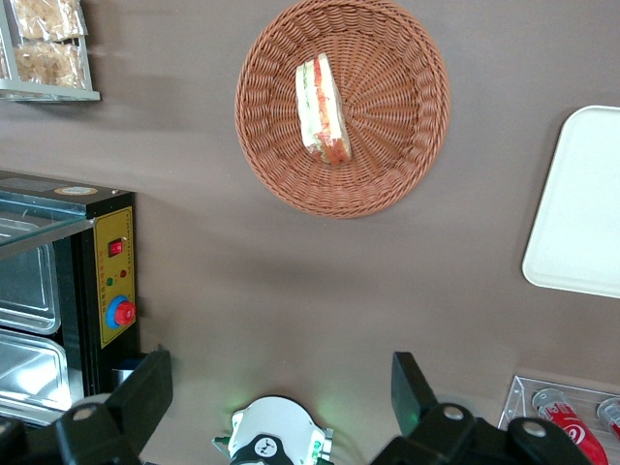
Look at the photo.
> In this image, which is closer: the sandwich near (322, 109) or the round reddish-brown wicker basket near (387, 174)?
The sandwich.
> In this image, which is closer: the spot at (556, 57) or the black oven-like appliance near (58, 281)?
The spot at (556, 57).
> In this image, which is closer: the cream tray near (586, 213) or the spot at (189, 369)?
The cream tray near (586, 213).
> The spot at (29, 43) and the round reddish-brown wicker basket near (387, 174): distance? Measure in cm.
Around 57.9 cm.
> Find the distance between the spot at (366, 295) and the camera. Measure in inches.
Around 25.2 in.
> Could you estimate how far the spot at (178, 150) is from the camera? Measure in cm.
Around 62.2 cm.
